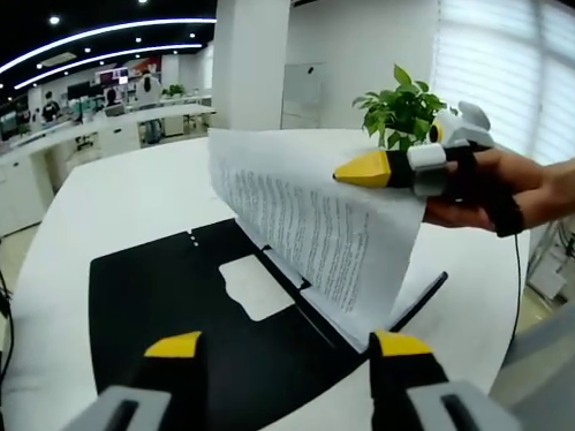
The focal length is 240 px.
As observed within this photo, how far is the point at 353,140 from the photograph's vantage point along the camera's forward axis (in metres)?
1.176

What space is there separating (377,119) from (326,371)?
0.853 meters

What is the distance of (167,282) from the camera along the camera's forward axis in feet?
0.940

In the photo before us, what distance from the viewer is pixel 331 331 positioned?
0.801 feet

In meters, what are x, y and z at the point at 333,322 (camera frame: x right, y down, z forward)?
(0.052, 0.119, 0.249)

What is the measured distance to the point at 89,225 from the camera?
0.379 meters

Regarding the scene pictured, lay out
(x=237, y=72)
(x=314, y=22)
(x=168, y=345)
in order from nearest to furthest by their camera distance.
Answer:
1. (x=168, y=345)
2. (x=237, y=72)
3. (x=314, y=22)

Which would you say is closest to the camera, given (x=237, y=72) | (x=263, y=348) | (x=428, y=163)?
(x=428, y=163)

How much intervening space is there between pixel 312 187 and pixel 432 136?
0.512ft

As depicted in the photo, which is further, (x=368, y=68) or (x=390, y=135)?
(x=368, y=68)

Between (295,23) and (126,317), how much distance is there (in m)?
4.275

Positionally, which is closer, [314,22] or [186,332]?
[186,332]

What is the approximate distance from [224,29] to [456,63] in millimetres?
2602

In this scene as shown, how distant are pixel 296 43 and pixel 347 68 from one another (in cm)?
115.3

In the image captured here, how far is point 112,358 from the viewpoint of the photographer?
0.577 feet

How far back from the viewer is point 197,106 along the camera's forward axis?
2.569 metres

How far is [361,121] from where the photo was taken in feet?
9.037

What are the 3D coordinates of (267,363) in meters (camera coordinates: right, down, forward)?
(-0.019, 0.146, 0.207)

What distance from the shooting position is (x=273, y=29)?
2303 millimetres

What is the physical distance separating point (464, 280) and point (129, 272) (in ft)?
1.733

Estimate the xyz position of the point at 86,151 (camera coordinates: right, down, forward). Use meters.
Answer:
(-4.158, -1.383, 3.643)

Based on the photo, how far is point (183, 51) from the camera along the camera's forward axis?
5.516 meters

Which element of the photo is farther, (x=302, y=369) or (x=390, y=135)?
(x=390, y=135)
